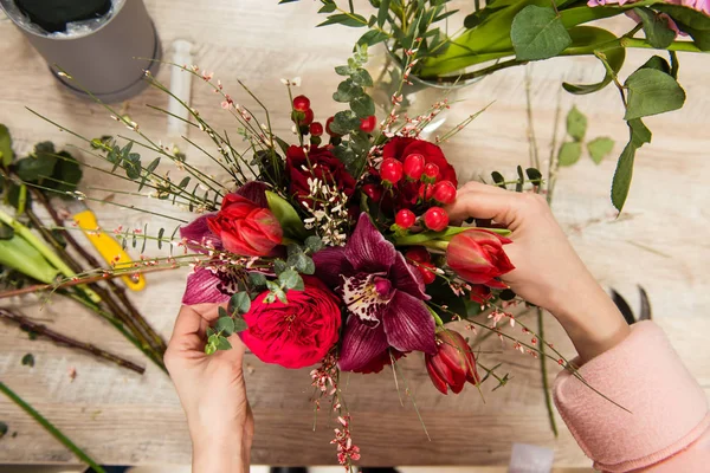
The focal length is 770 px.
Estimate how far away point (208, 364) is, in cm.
68.6
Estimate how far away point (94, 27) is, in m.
0.71
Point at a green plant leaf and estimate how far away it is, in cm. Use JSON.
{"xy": [627, 162], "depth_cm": 54.9}
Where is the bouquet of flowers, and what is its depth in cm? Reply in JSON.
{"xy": [328, 239], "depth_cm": 53.9}
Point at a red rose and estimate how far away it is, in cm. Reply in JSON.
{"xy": [294, 326], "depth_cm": 51.5}
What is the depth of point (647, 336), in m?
0.70
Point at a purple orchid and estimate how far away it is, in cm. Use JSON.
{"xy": [376, 298], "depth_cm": 55.0}
